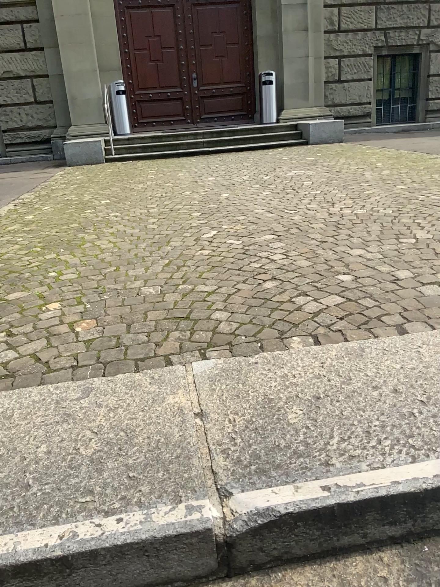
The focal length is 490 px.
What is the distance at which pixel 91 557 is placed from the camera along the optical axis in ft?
3.32

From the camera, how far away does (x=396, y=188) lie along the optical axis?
4.09 m

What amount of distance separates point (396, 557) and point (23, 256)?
2.65 m

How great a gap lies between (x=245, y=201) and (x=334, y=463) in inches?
122

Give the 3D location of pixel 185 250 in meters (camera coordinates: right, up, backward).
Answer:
(-0.20, 0.22, -2.93)

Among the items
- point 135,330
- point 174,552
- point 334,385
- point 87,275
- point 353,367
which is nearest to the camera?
point 174,552

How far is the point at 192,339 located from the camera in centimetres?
183

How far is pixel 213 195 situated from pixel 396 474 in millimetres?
3688

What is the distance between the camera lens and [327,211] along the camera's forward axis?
3.53 meters

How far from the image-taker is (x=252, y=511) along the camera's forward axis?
1050 mm

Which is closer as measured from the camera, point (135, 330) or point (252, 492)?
point (252, 492)

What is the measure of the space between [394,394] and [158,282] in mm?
1383

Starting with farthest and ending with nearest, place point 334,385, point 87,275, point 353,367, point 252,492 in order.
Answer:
point 87,275, point 353,367, point 334,385, point 252,492

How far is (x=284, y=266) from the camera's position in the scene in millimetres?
2520

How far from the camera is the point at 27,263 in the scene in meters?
2.88

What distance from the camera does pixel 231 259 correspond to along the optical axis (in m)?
2.69

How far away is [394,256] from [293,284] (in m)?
0.61

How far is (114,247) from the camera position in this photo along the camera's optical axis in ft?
10.2

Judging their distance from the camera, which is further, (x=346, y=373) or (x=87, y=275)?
(x=87, y=275)

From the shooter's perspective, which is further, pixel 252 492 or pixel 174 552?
pixel 252 492

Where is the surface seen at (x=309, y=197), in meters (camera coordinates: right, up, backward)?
(0.75, 0.74, -4.03)

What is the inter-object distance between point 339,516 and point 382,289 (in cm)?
125

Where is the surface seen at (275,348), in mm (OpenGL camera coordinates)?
(196, -215, -1707)
